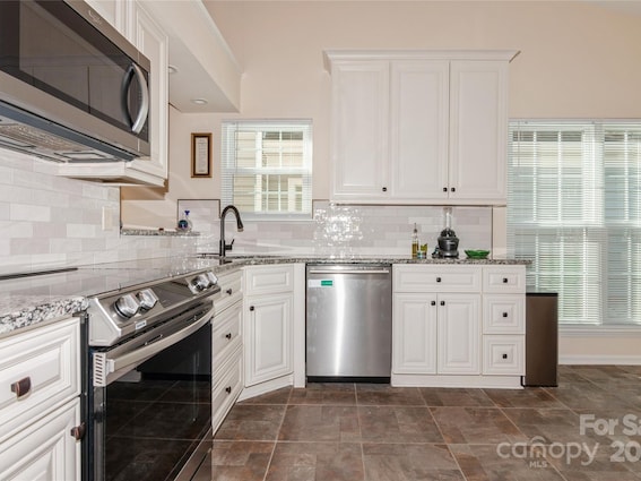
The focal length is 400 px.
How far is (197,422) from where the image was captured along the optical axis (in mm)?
1622

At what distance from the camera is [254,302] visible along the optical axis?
2.65 meters

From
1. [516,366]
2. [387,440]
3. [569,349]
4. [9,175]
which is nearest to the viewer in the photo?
[9,175]

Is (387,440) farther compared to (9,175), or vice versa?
(387,440)

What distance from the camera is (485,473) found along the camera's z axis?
5.95 ft

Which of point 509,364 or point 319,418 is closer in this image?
point 319,418

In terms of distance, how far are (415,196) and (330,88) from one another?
1.25 m

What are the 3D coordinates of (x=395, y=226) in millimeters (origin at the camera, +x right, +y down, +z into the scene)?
(655, -119, 3477)

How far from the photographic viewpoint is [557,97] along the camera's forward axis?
3.46 meters

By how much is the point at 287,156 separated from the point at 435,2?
1.88 m

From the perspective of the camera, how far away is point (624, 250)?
345 cm

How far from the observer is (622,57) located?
3.43m

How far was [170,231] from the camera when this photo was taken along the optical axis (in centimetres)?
287

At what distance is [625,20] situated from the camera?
3.42 metres

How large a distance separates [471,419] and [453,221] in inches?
66.2

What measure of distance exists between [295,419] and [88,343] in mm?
1649

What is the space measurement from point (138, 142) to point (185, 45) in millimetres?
1027

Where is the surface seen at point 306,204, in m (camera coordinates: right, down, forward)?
(-0.12, -0.32, 3.55)

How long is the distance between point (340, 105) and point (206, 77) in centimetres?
102

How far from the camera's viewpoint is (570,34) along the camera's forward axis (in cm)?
344

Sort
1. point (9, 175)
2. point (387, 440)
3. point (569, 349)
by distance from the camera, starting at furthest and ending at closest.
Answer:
point (569, 349) > point (387, 440) > point (9, 175)

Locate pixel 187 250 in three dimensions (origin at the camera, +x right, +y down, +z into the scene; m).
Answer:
(-1.07, 0.08, 3.25)

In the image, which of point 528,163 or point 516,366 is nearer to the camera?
point 516,366
